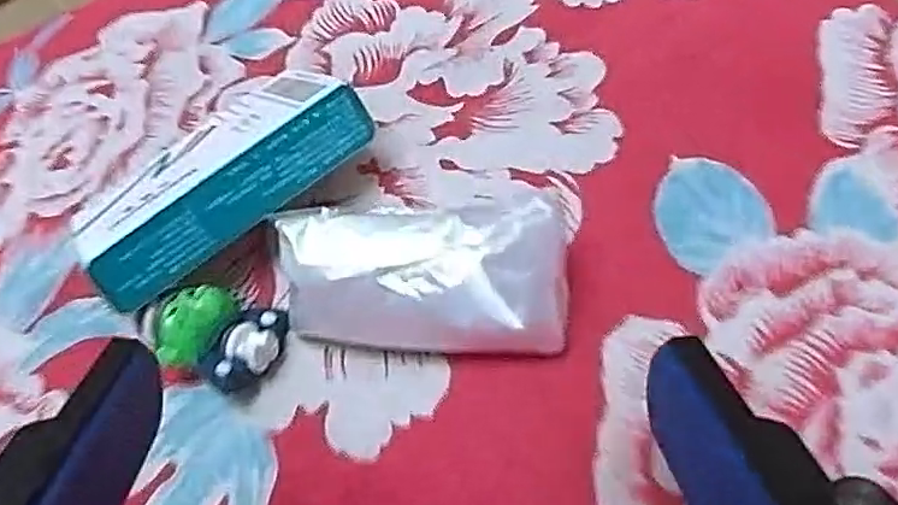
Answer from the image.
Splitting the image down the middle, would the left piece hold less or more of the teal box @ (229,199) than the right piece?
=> more
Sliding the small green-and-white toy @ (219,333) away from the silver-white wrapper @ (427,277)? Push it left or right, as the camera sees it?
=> left
